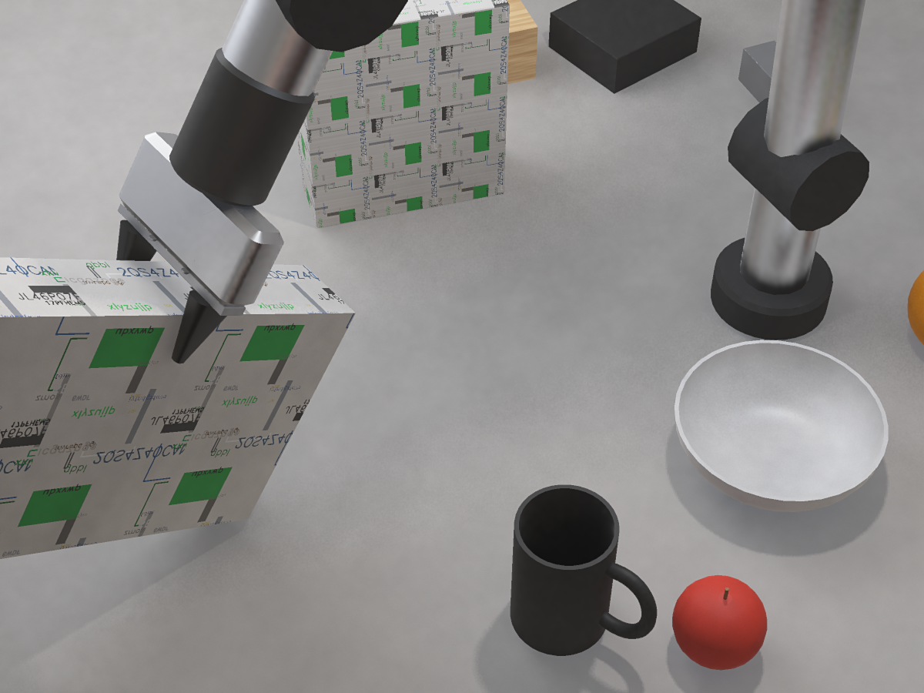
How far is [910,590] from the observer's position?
102.7 cm

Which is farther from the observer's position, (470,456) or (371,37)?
(470,456)

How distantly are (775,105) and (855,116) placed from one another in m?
0.360

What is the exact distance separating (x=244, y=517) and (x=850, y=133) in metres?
0.676

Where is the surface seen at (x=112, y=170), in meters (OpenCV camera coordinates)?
(-0.311, -0.156, 1.329)

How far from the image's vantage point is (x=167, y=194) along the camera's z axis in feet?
2.836

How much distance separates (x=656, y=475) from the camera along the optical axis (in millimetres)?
1095

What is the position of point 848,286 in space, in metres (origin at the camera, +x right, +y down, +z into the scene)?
(0.318, -0.049, 1.230)

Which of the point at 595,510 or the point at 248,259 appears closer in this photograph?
the point at 248,259

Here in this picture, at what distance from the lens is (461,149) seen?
4.129 feet

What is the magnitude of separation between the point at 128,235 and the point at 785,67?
0.460 meters

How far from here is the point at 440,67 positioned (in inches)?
46.90

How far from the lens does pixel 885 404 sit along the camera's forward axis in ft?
3.747

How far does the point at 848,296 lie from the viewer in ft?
4.011

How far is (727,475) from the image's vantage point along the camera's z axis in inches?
42.86

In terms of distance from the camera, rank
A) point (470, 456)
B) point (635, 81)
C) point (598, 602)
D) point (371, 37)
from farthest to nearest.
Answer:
point (635, 81)
point (470, 456)
point (598, 602)
point (371, 37)

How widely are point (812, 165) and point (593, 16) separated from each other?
1.389 feet
